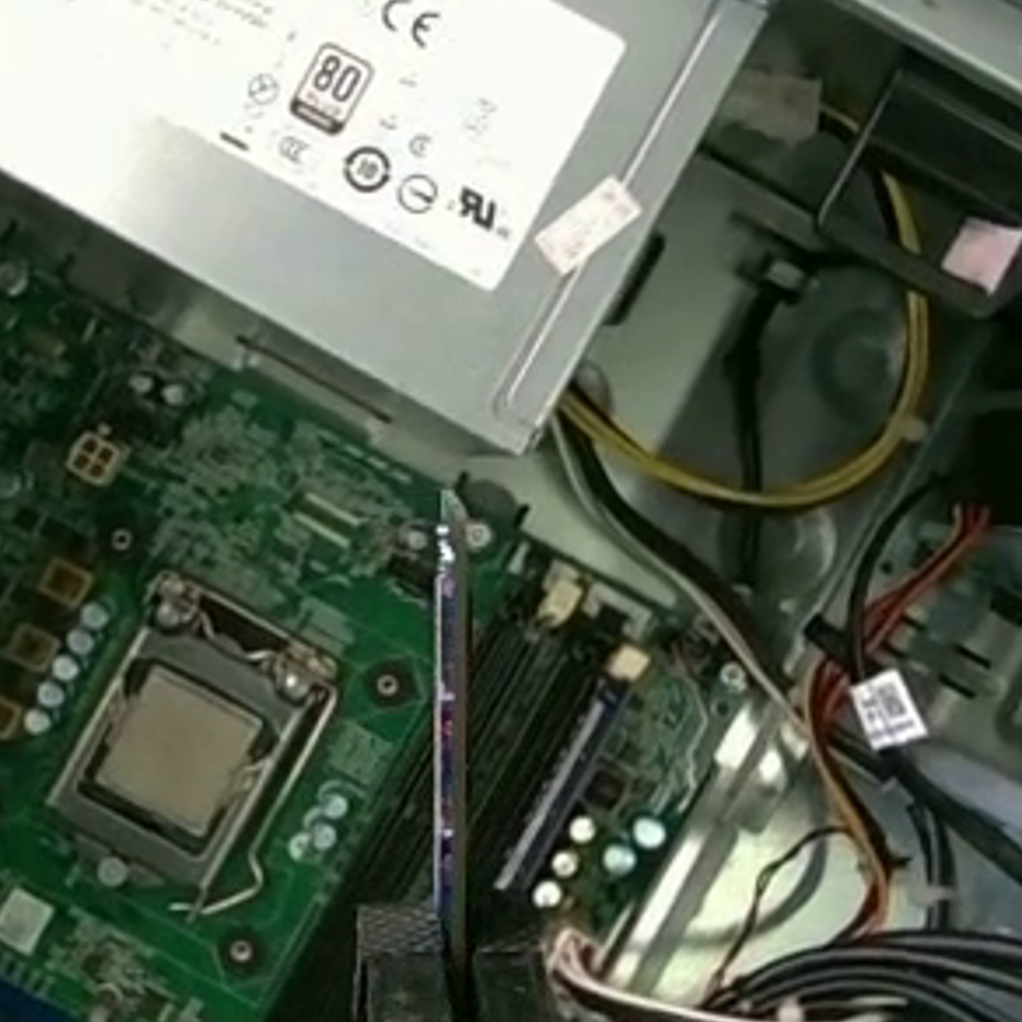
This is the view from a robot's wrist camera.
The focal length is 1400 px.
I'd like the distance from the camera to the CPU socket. 33.7 cm
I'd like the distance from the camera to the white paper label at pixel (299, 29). 20.5 cm
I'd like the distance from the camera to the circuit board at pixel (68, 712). 34.2 cm
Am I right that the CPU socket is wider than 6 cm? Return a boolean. false
